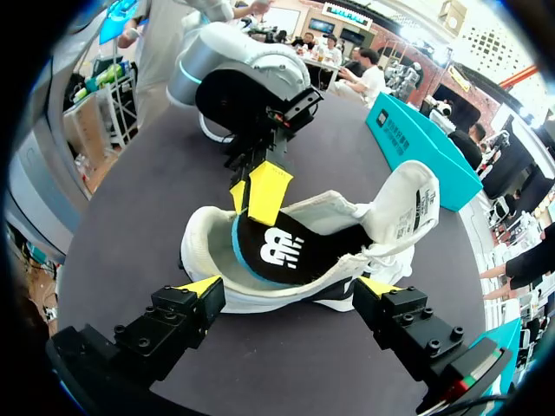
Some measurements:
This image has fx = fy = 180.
(1) Depth of the shoe located at <347, 217> from the viewer? (in mm) Use a full sentence.
Solution: From the viewpoint of this photo, the shoe located at <347, 217> is 161 mm away.
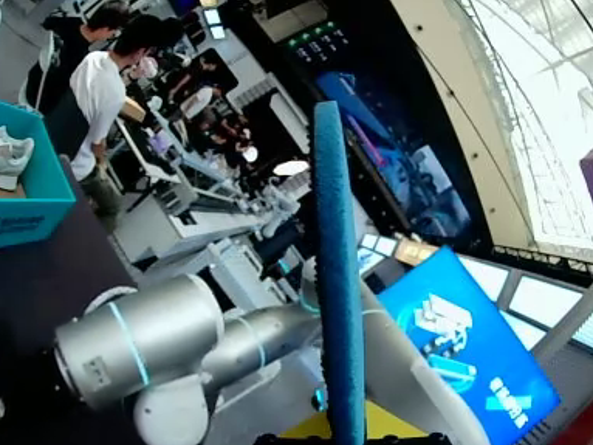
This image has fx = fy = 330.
(2) Depth of the surface at <567, 149> from the viewer? (in mm) Use a full sentence.
Solution: From the viewpoint of this photo, the surface at <567, 149> is 3692 mm away.
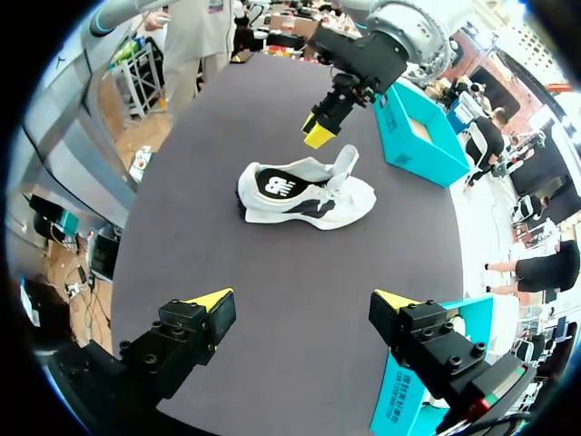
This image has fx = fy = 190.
(3) Depth of the surface at <356, 383> from the viewer? (in mm) Use a full sentence.
Solution: From the viewpoint of this photo, the surface at <356, 383> is 299 mm away.
